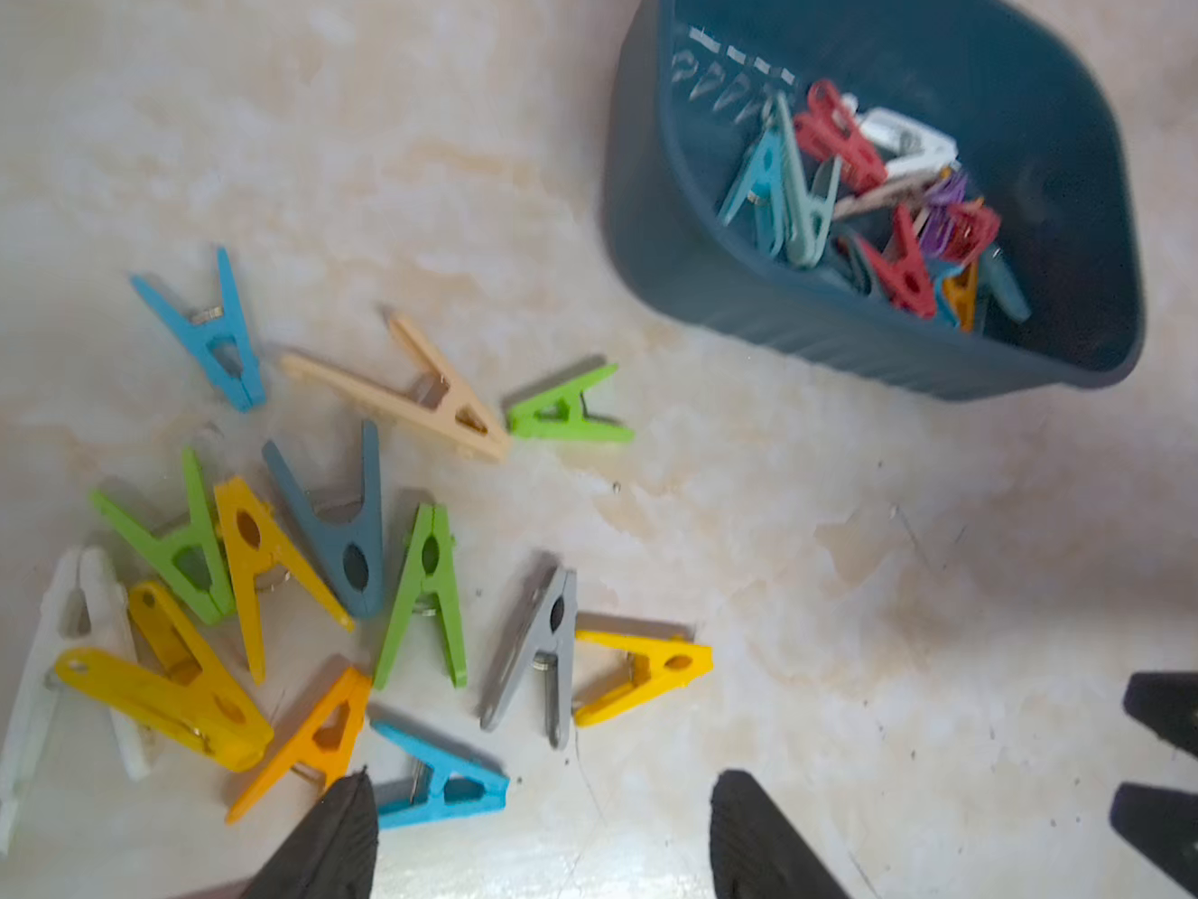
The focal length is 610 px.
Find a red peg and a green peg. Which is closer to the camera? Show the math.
Red peg: at (825, 129), depth ≈ 28.9 cm
Green peg: at (428, 574), depth ≈ 19.9 cm
Comparison: 19.9 < 28.9
Closer: green peg
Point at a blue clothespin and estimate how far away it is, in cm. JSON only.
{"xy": [211, 332], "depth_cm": 18.8}
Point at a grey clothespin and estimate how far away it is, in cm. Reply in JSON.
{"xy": [548, 638], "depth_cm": 21.0}
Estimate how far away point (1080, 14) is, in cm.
42.3
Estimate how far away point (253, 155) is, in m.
0.21
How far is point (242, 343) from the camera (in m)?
0.19
